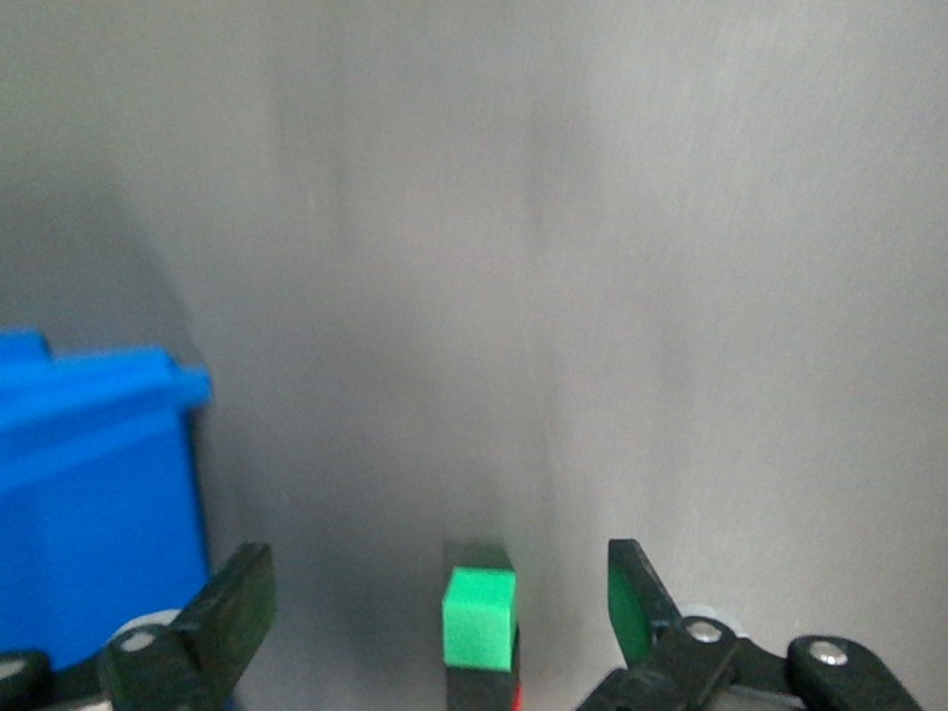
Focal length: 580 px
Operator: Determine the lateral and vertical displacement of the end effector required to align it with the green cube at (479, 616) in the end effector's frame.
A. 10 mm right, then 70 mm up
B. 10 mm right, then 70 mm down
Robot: B. 10 mm right, then 70 mm down
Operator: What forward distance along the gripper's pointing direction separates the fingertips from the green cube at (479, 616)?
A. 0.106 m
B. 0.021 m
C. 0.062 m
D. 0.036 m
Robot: A. 0.106 m
